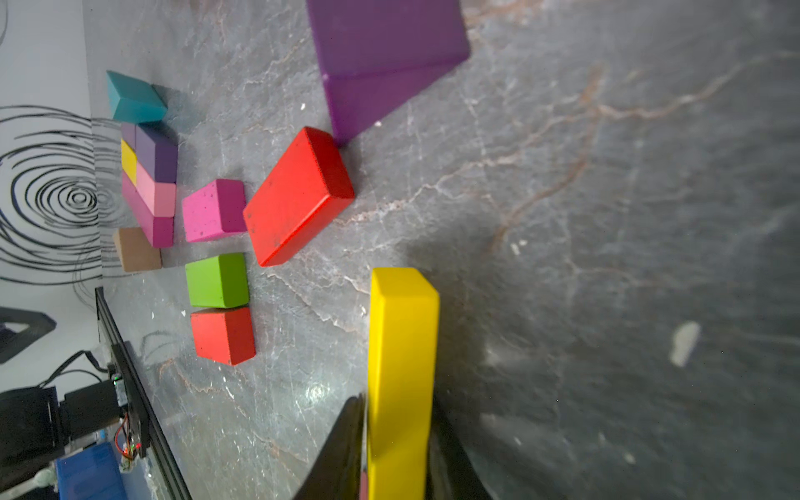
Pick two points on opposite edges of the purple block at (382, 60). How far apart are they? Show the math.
True span ≈ 4.2 cm
Endpoints: (321, 73), (468, 43)
Apparent span = √((468 - 321)² + (73 - 43)²) = 150 px
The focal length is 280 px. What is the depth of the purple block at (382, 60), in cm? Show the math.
Depth = focal length × true span / apparent span = 280 × 4.2 / 150 = 7.8 cm
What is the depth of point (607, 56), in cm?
6.1
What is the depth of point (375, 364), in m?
0.071
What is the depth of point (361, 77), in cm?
7.7
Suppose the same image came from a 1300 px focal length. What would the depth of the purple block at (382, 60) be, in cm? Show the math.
Depth = focal length × true span / apparent span = 1300 × 4.2 / 150 = 36.4 cm
